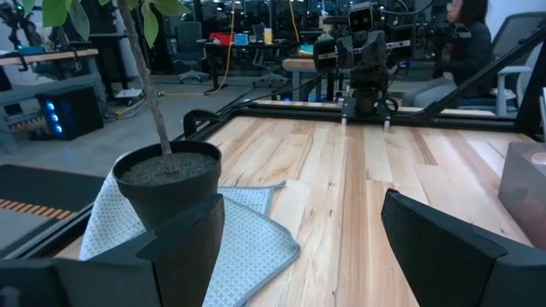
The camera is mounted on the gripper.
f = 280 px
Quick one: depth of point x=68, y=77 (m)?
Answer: 3.39
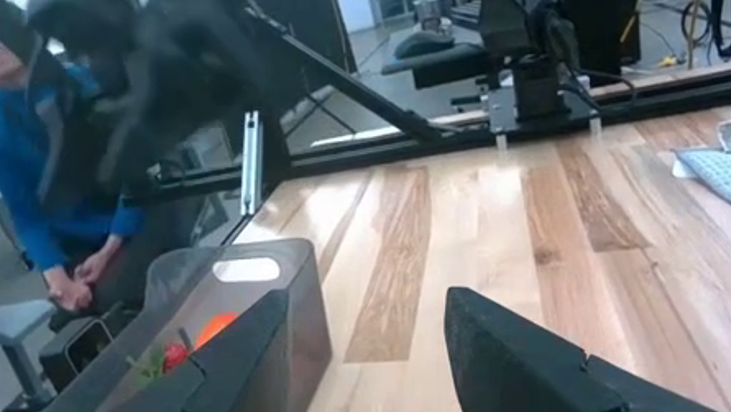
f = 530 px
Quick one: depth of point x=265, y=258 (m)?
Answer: 0.38
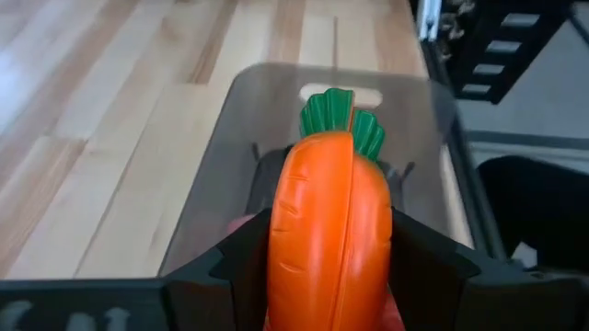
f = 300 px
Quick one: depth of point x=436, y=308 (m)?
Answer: 0.07
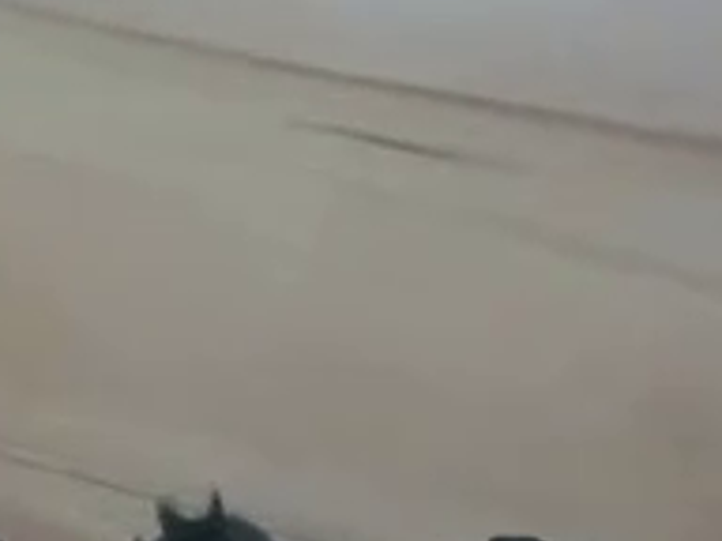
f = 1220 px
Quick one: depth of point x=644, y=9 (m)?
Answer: 0.16
